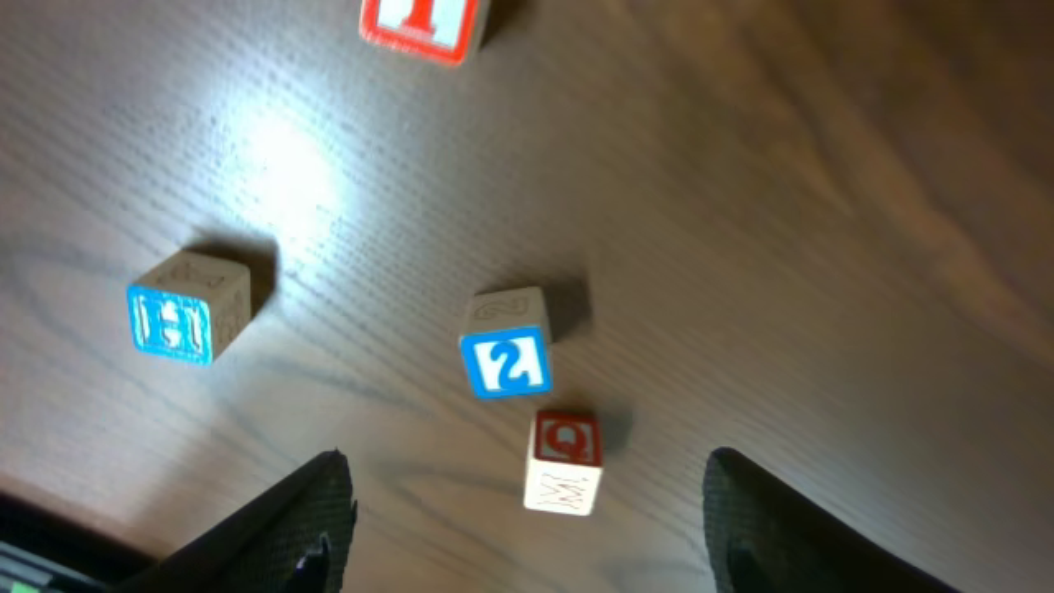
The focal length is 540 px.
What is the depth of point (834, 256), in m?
0.201
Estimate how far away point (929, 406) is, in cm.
23.3
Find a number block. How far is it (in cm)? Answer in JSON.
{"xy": [565, 450], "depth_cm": 22.7}
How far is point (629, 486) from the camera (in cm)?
26.7
